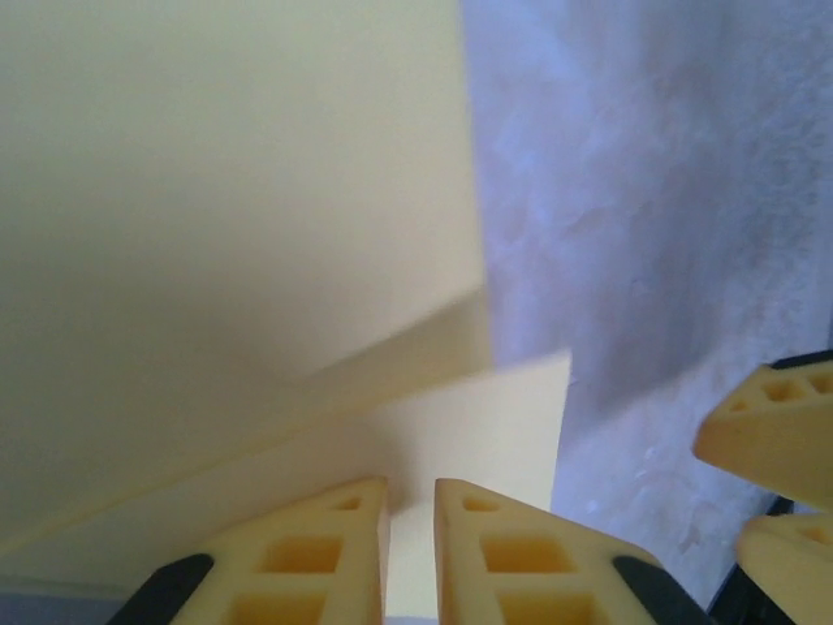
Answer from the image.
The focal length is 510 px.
Q: What's the depth of the paper at 484,430 in this frame? [centimetres] Digits only.
A: 12.9
Q: What's the sideways correction so the jaws line up with the paper at 484,430? [centimetres] Digits only. Use signs: + is right.
A: +1.8
